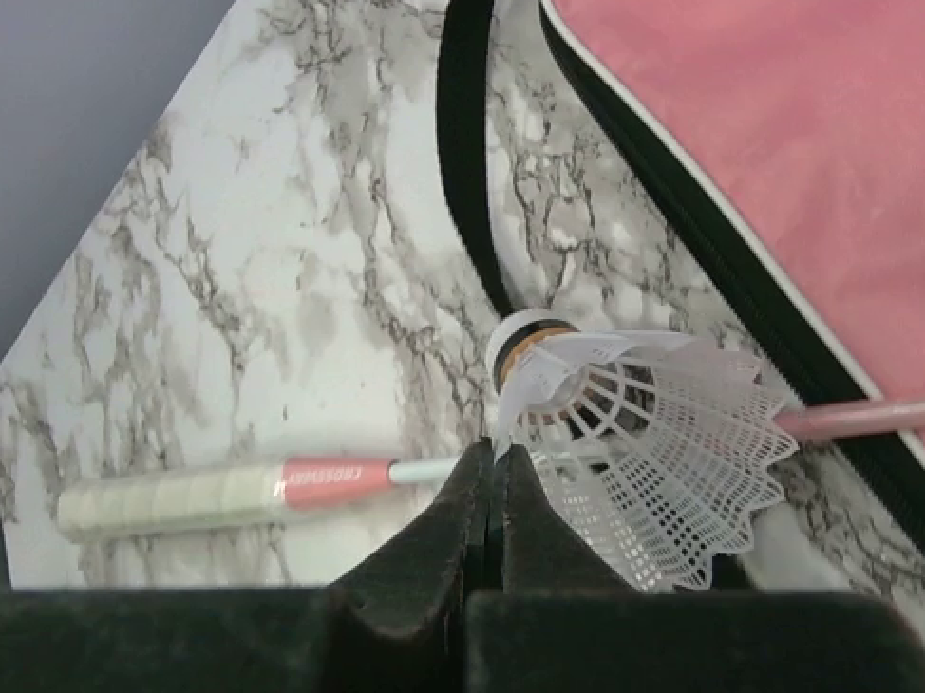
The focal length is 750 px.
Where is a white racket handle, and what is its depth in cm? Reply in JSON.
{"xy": [264, 490], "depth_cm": 26.2}
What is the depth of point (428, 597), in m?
0.075
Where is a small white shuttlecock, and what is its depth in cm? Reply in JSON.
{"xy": [652, 439], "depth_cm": 18.8}
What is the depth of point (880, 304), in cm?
16.7
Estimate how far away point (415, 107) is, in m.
0.288
